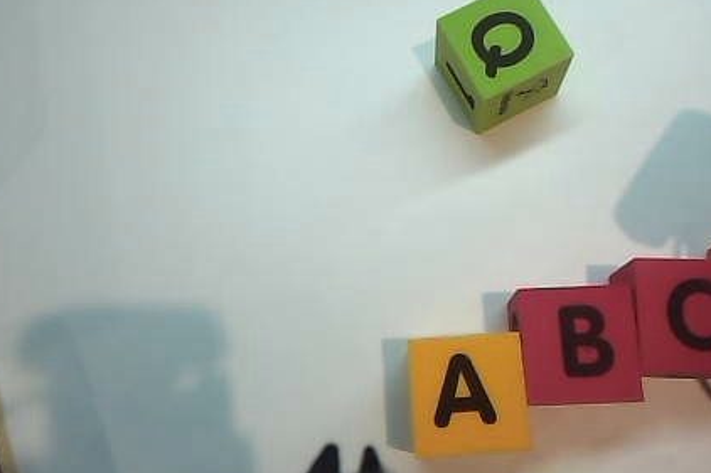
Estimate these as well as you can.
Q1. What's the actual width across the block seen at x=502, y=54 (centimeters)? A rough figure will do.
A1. 6 centimetres

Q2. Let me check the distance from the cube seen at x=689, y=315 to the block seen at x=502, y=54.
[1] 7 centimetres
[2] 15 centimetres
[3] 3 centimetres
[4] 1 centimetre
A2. [2]

